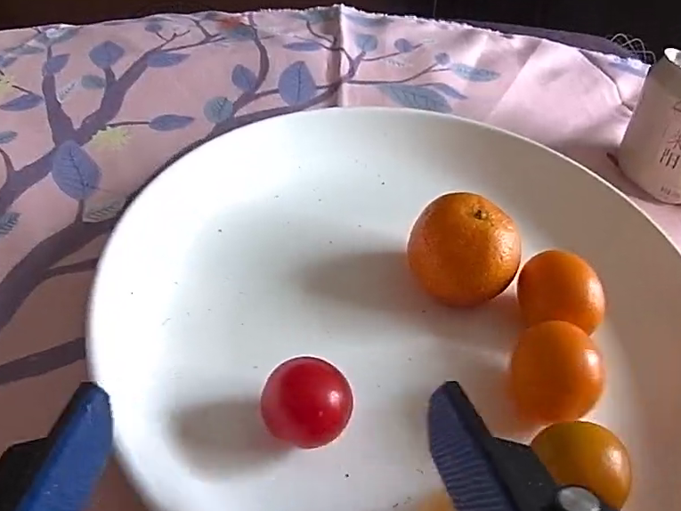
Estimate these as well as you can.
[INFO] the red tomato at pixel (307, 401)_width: 0.027 m
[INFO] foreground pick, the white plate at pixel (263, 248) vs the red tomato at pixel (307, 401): the red tomato
